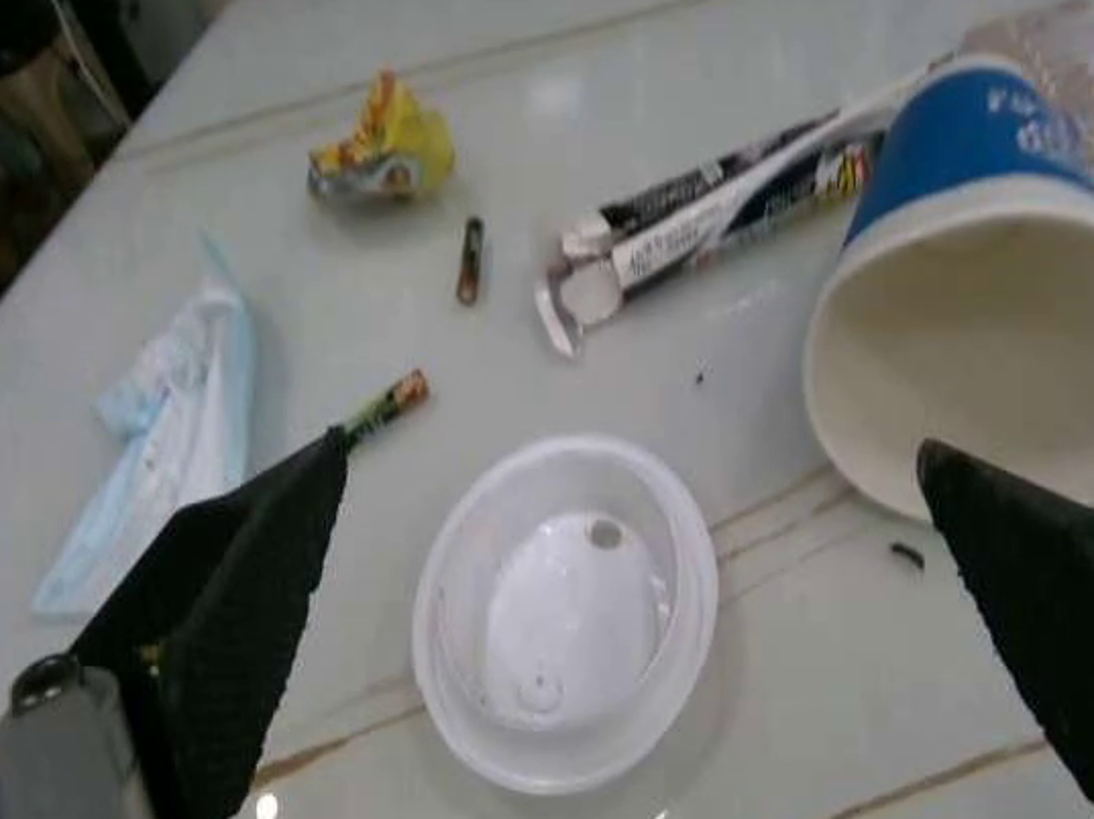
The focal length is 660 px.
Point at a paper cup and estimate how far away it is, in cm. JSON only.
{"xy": [993, 324], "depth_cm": 18.7}
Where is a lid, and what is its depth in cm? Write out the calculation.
Position in the image: (563, 610)
Endpoints: (432, 548), (696, 680)
Size in the image = sqrt((696 - 432)**2 + (680 - 548)**2) = 295 px
Real size ~ 9.1 cm
Distance from the camera = focal length * real size / size in the image = 660 * 9.1 / 295 = 20.4 cm
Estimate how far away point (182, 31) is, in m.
2.418
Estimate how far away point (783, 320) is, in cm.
26.7
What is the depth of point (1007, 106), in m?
0.202
